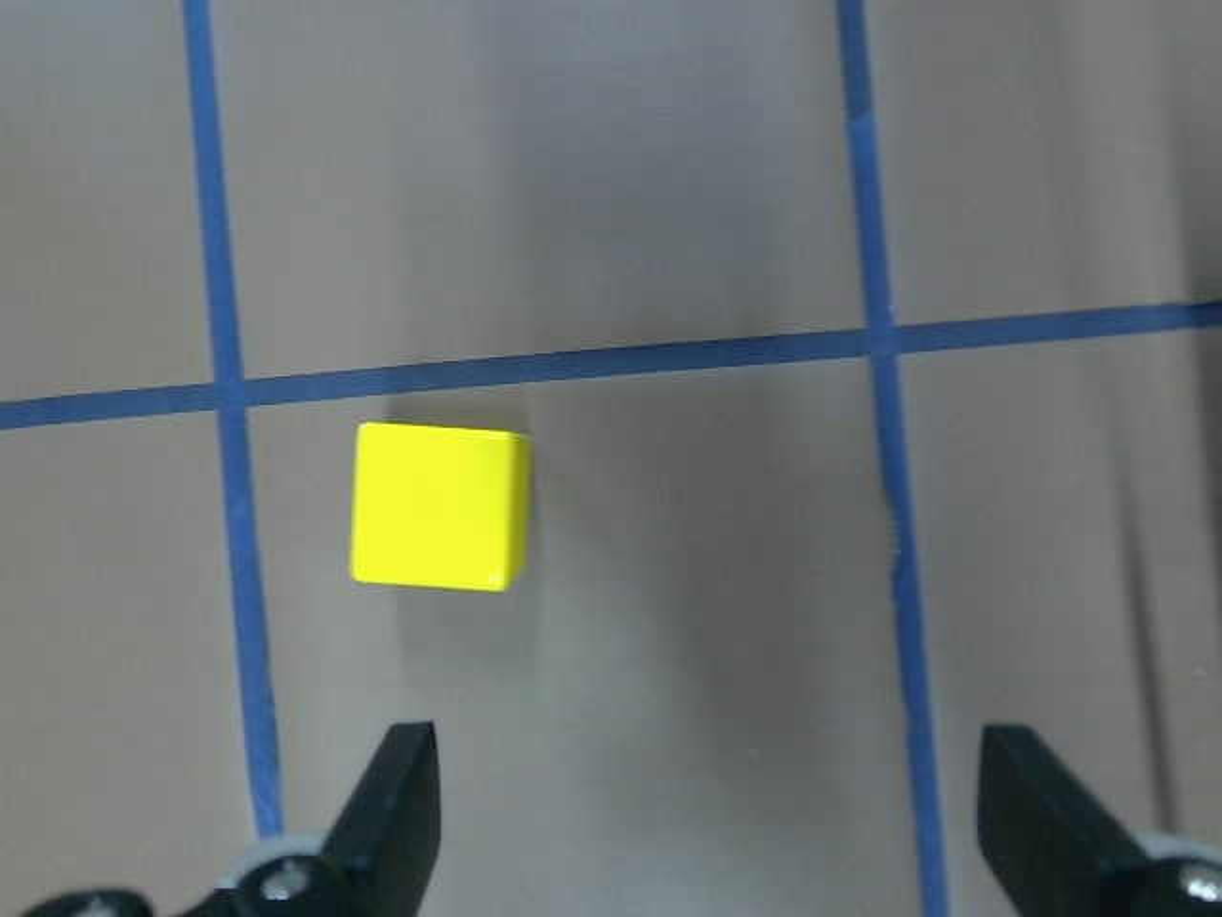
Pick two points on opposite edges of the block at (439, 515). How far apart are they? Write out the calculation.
Physical size ≈ 5.0 cm
Edges: (435, 589), (445, 427)
Size in the image = √((445 - 435)² + (589 - 427)²) = 162 px
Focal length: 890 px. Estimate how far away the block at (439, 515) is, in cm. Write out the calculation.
Depth = focal length × physical size / size in the image = 890 × 5.0 / 162 = 27.5 cm
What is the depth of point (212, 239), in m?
0.321
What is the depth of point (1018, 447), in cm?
31.7
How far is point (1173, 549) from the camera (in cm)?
31.6
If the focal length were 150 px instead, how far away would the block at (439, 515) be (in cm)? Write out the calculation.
Depth = focal length × physical size / size in the image = 150 × 5.0 / 162 = 4.6 cm
